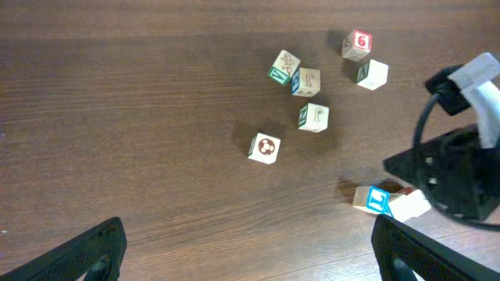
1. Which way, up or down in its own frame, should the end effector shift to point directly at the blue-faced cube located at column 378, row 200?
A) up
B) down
B) down
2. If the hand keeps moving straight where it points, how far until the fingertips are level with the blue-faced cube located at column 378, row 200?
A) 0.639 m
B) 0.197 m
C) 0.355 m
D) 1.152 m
B) 0.197 m
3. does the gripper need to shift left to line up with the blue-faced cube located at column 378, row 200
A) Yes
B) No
B) No
